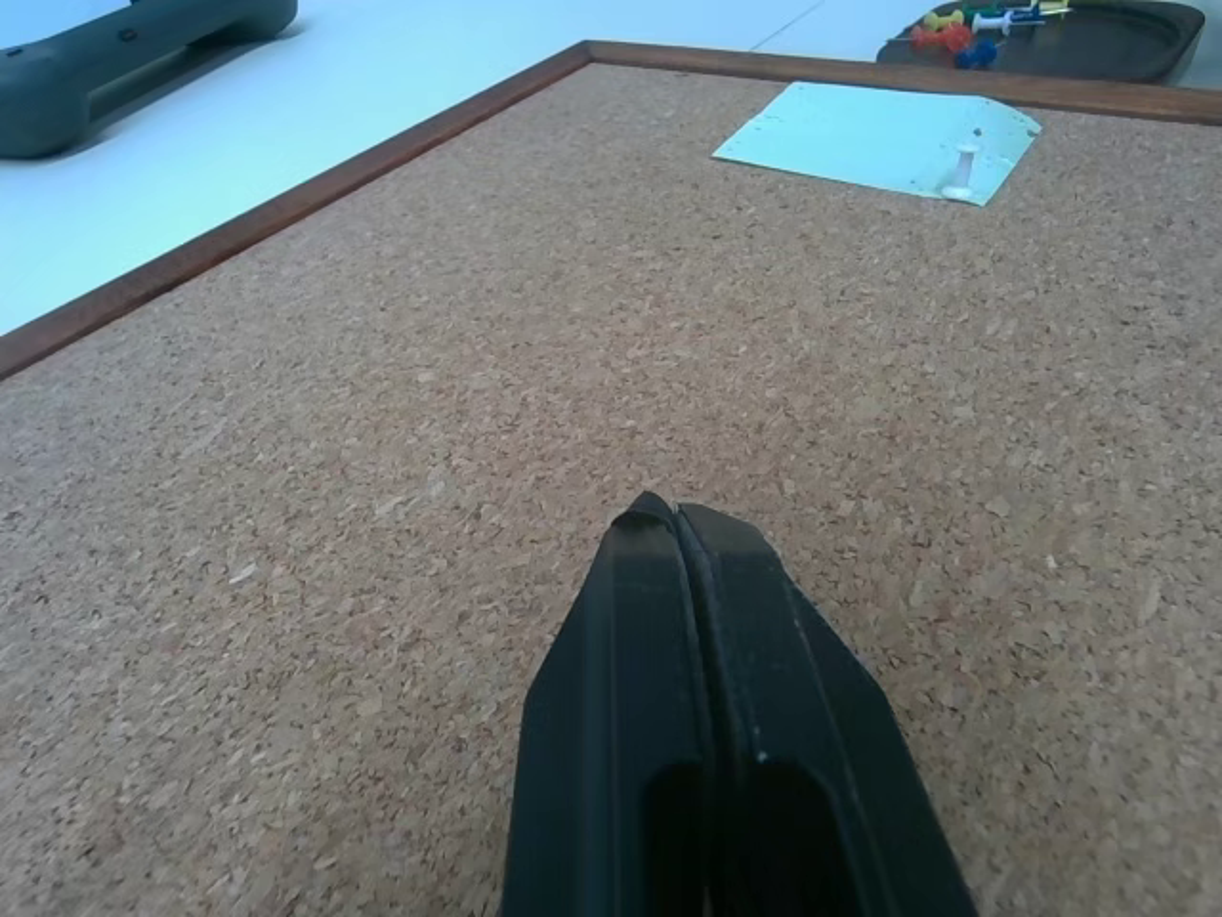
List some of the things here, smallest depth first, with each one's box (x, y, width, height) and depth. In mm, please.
- cork board: [0, 65, 1222, 850], 125 mm
- colorful push pin: [941, 143, 37, 58], 182 mm
- light blue paper: [714, 82, 327, 124], 204 mm
- black tray: [876, 2, 329, 82], 241 mm
- colorful push pin: [955, 40, 44, 29], 245 mm
- colorful push pin: [909, 25, 63, 28], 256 mm
- dark green plastic object: [0, 0, 298, 159], 320 mm

